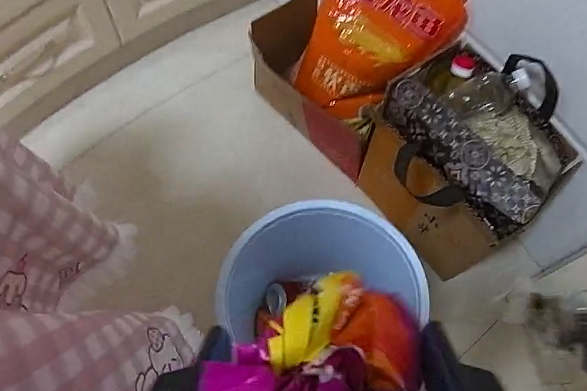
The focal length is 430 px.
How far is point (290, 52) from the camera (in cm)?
83.0
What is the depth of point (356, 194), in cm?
83.2
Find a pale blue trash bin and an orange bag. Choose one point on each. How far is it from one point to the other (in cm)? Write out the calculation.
Pale blue trash bin: pixel (249, 242), depth ~ 50.5 cm
Orange bag: pixel (381, 19), depth ~ 63.1 cm
Gap in the image plane ~ 39.6 cm
Depth gap = 63.1 - 50.5 = 12.6 cm
Total distance = sqrt(gap in the image plane**2 + depth gap**2) = sqrt(39.6**2 + 12.6**2) = 41.6 cm
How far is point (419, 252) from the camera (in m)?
0.78
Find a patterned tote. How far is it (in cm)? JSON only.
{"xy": [464, 151], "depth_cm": 54.0}
